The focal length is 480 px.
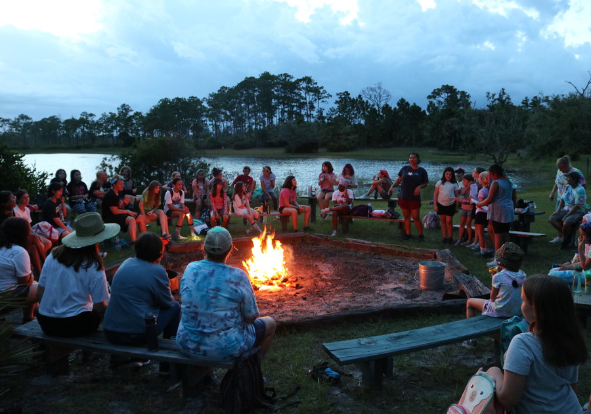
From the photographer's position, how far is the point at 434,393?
12.8 feet

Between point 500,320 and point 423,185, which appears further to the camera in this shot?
point 423,185

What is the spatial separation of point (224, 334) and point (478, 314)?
2.81 meters

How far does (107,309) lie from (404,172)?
7330 mm

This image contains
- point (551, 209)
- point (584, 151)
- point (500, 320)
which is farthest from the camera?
point (584, 151)

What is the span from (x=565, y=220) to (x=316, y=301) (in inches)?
208

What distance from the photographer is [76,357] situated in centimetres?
467

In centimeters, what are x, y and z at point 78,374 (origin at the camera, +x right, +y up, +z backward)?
(-197, -152, -434)

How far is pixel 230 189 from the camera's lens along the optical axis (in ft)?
56.6

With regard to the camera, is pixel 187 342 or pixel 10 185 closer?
pixel 187 342

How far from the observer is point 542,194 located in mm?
18453

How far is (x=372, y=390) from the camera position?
388 centimetres

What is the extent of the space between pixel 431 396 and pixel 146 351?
231 centimetres

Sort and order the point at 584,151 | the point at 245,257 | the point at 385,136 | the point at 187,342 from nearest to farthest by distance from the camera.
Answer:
the point at 187,342, the point at 245,257, the point at 584,151, the point at 385,136

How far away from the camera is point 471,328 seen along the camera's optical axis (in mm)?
4203

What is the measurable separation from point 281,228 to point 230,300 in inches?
324

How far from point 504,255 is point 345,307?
230cm

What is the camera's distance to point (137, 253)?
412 centimetres

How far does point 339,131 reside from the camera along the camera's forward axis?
210 ft

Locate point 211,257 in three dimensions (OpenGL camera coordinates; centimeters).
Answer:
(-66, -40, -375)

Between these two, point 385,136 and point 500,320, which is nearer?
point 500,320

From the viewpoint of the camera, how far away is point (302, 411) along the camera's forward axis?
363 cm

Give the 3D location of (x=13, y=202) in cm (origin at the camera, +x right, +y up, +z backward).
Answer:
(-421, 6, -714)
